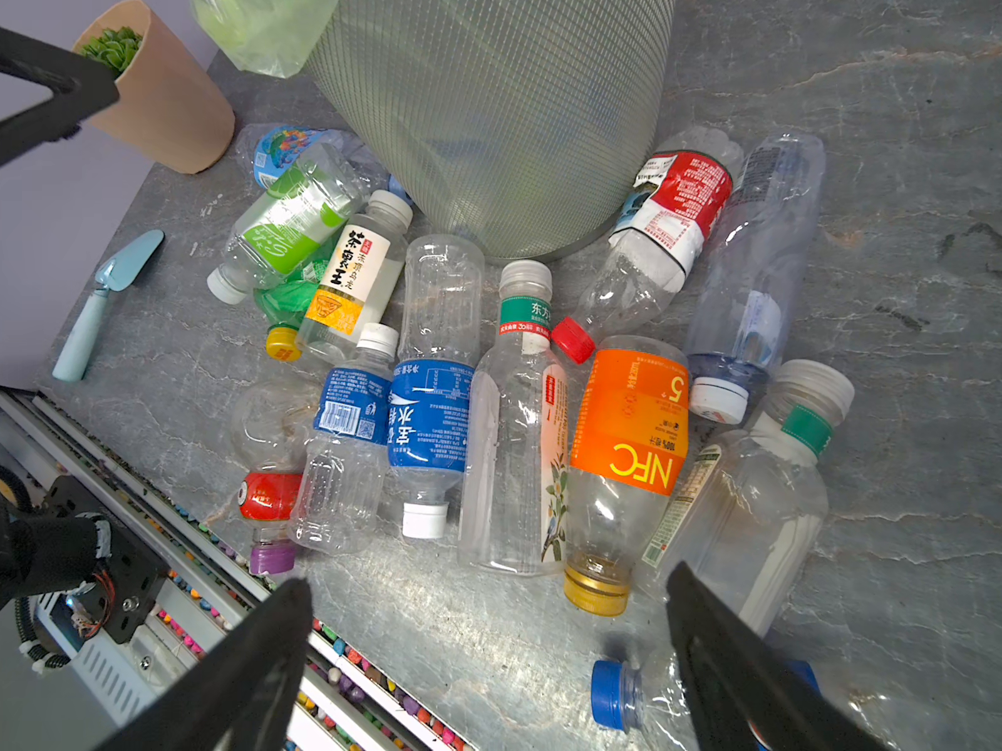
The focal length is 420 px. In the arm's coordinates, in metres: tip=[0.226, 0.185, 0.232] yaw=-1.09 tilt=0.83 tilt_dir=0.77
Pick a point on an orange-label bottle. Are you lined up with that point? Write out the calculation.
Orange-label bottle: at (630, 417)
Going straight down, the gripper lands at: (577, 542)
Gap right in the image ≈ 0.040 m
Gap up in the image ≈ 0.067 m
Image right, in the arm's axes = (cos(yaw), sin(yaw)) = (cos(-1.09), sin(-1.09)) = (0.462, -0.887)
Image up, in the arm's axes = (-sin(yaw), cos(yaw)) = (0.887, 0.462)
Move = gap right × image right + gap up × image up = 0.040 × (0.462, -0.887) + 0.067 × (0.887, 0.462) = (0.078, -0.005) m
New position = tip + move = (0.226, 0.185) + (0.078, -0.005) = (0.304, 0.180) m
Distance to move = √(0.078² + (-0.005)²) = 0.078 m
Lined up (within 0.02 m)? 0.078 ≥ 0.02, so no
